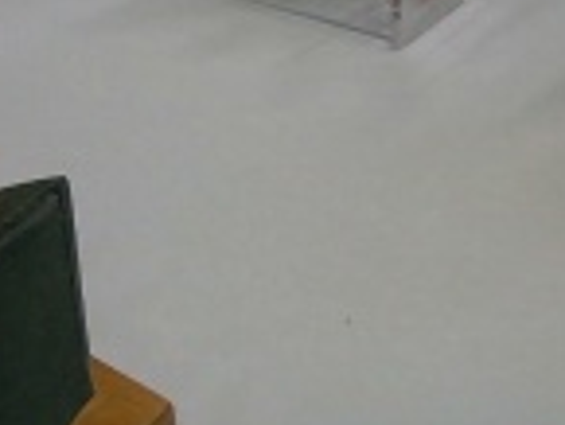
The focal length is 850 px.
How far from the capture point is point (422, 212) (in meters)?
0.276

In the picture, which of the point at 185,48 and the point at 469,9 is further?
the point at 469,9

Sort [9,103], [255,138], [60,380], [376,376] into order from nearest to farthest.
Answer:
1. [60,380]
2. [376,376]
3. [255,138]
4. [9,103]

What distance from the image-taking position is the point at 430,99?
13.25 inches

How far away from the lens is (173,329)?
0.778ft

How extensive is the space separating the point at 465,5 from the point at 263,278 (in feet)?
0.739

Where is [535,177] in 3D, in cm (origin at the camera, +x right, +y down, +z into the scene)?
(9.0, -1.2, 29.1)

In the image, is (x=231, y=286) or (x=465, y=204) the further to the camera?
(x=465, y=204)

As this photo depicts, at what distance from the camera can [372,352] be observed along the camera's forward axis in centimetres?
22.7

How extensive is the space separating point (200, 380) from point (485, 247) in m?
0.097

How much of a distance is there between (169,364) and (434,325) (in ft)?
0.234

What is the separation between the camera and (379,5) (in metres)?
0.388

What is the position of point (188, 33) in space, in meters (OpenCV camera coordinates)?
(-0.040, -0.080, 0.386)

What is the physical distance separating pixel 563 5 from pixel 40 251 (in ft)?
1.259

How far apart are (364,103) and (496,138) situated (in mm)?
56

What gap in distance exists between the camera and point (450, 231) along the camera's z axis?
0.267 meters

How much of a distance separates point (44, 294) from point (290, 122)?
0.243 metres

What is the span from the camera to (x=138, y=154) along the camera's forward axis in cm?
30.8

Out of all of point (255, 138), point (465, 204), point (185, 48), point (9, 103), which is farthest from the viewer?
point (185, 48)

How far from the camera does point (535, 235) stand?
0.264 meters

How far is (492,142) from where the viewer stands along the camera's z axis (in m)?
0.310

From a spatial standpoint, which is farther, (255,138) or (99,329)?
(255,138)

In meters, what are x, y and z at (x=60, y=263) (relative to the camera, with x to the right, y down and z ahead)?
(-0.022, 0.005, 0.089)
